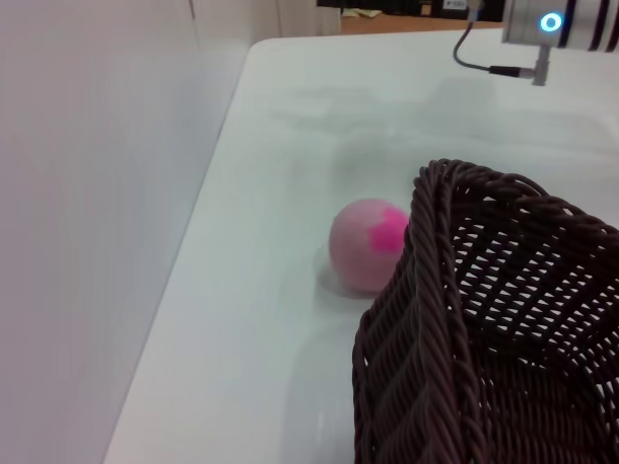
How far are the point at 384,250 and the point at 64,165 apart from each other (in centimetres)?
19.9

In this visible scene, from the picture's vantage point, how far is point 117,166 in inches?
14.61

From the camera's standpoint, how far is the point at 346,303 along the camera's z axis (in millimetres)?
430

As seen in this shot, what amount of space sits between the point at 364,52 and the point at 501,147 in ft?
0.743

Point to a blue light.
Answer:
[558, 19]

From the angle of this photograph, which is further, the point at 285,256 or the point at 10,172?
the point at 285,256

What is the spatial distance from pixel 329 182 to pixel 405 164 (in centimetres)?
7.0

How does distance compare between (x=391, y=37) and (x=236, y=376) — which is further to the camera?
(x=391, y=37)

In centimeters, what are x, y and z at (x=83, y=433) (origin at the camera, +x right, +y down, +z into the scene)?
(-12.0, 10.7, 32.9)

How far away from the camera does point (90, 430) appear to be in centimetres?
33.7

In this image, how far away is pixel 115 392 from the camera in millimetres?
369

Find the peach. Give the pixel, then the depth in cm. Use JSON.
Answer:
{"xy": [370, 245], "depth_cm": 40.3}

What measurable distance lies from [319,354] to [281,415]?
0.049 m

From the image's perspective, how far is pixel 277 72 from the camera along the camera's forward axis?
0.687m

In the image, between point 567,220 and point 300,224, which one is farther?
point 300,224

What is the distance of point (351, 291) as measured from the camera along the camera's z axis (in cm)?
43.9

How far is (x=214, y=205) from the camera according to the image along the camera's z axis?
523 millimetres

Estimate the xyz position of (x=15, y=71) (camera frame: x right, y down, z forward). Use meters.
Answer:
(-0.130, -0.071, 0.273)

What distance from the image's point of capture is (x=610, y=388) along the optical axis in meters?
0.337
